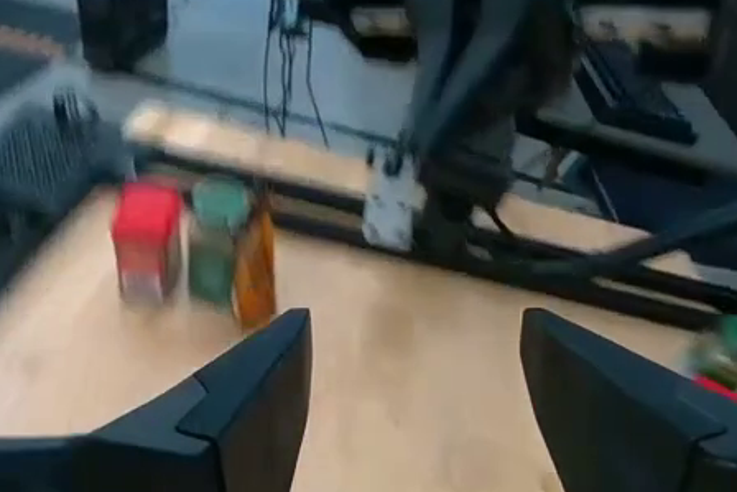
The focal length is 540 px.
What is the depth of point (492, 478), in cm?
41.0
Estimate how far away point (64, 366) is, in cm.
39.7
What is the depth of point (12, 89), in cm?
202.7
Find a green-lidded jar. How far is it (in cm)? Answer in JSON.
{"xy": [221, 194], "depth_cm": 42.0}
